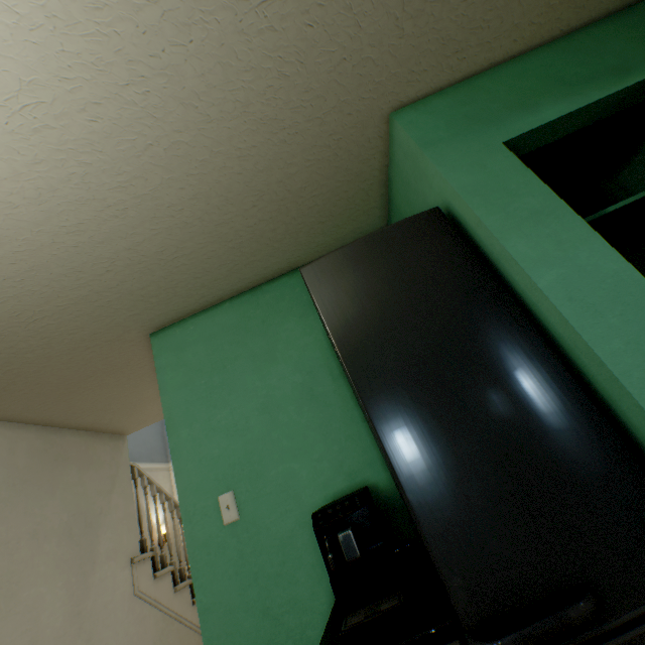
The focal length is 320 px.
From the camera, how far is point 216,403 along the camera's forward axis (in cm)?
178

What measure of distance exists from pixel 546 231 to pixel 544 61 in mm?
892

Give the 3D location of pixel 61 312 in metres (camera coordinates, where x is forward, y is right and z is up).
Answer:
(1.62, -1.31, 0.05)

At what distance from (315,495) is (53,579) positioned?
2.02m

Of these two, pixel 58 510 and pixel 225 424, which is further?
pixel 58 510

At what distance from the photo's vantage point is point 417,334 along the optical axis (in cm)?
105

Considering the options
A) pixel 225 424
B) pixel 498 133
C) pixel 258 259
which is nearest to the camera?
pixel 498 133

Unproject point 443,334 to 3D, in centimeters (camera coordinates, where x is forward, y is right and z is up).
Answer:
(103, 39, -4)

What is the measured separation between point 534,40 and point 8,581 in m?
3.88

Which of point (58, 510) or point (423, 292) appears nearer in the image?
point (423, 292)

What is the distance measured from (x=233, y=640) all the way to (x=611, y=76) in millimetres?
2756

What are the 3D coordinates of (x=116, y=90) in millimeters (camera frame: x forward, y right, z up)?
(979, -625, 705)

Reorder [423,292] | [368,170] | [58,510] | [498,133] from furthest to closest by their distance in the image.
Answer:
[58,510]
[368,170]
[498,133]
[423,292]

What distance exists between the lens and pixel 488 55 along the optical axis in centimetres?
135

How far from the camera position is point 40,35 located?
2.72 feet

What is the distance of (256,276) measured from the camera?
1.97 meters

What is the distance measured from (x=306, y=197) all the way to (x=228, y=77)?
2.03 feet

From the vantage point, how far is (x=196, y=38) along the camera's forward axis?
3.12 feet

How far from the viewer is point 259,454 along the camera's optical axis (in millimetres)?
1637

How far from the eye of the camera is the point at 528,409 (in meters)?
0.91

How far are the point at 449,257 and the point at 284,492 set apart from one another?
1.29 meters

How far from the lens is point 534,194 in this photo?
111cm

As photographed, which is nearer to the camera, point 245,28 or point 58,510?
point 245,28
